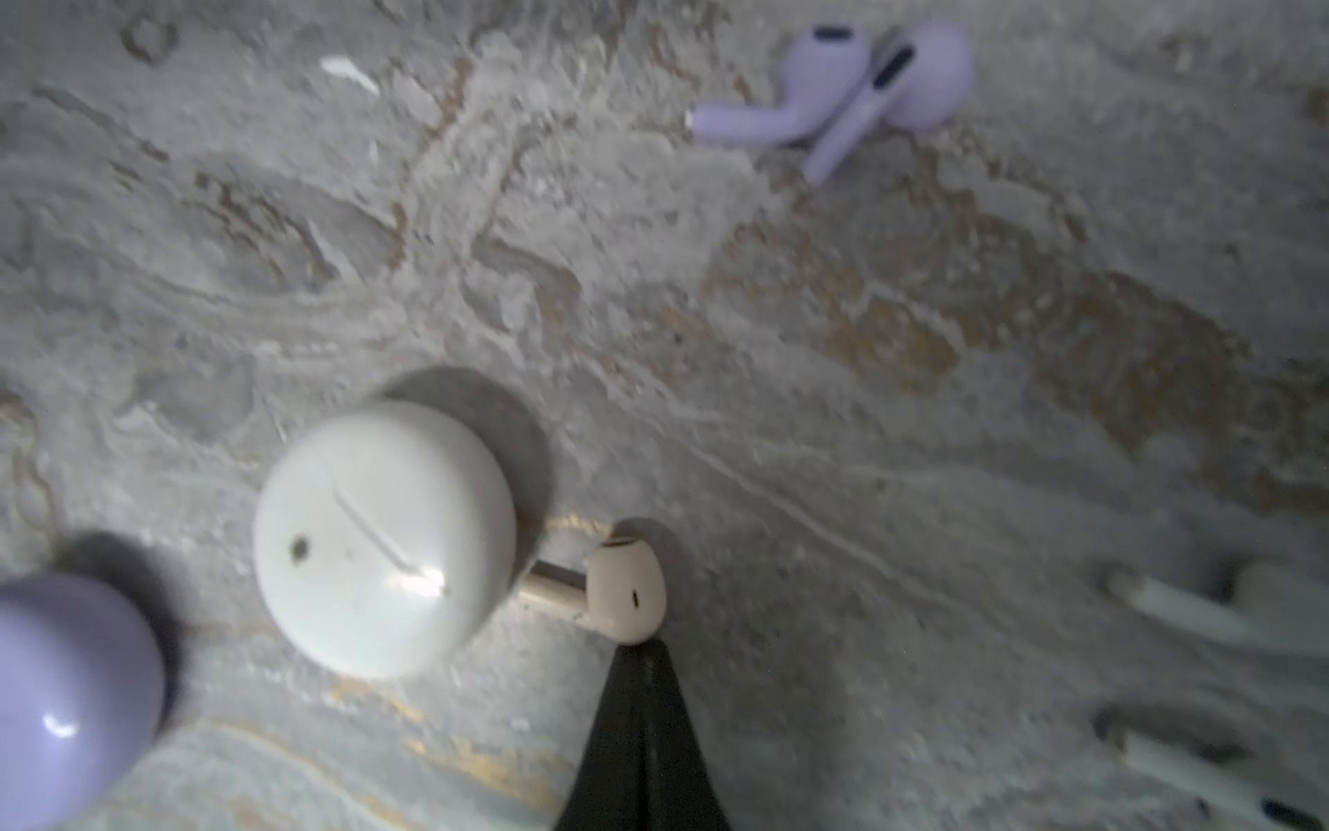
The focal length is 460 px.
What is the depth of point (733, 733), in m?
0.096
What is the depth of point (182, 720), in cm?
11.0
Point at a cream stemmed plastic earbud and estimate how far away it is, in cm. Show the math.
Position in the image: (616, 604)
Edges: (582, 625), (617, 537)
Size in the image = sqrt((617 - 582)**2 + (625 - 537)**2) = 95 px
True size ~ 1.9 cm
Distance = focal length * true size / size in the image = 460 * 1.9 / 95 = 9.2 cm
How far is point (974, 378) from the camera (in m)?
0.090
